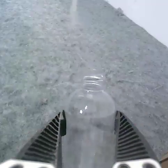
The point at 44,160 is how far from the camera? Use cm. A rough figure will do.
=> I'd estimate 8 centimetres.
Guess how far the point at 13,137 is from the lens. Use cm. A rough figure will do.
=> It's 21 centimetres away.
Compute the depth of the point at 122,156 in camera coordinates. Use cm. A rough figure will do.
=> That's 8 centimetres.
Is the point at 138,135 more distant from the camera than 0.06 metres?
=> yep
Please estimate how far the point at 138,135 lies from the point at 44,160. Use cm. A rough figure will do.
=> Straight line: 5 centimetres.
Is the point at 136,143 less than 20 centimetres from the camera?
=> yep
